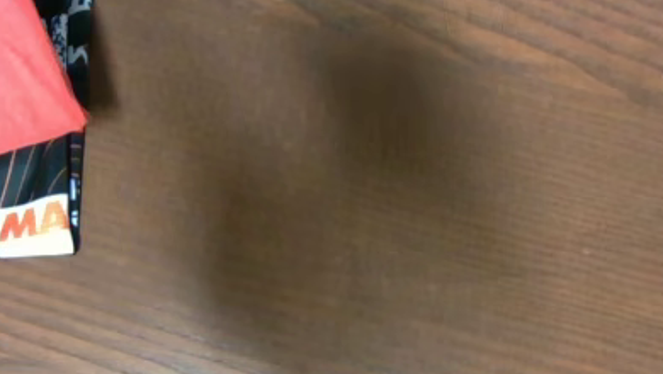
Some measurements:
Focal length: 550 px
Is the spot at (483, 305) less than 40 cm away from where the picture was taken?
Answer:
yes
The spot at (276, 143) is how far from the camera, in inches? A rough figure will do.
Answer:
About 10 in.
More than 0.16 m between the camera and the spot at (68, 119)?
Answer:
yes
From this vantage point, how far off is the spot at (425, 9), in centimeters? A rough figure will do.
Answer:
Approximately 29 cm.
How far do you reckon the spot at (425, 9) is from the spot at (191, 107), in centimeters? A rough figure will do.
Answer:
13 cm or so.
